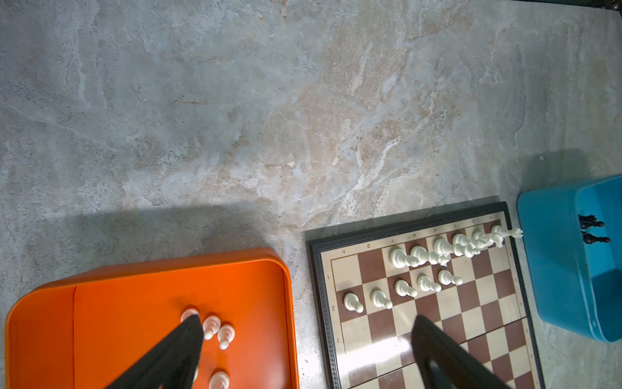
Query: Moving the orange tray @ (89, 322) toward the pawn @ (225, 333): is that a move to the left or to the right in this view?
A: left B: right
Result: B
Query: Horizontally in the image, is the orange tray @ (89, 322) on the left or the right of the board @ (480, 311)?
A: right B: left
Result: B
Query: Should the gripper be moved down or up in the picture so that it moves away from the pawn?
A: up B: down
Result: A
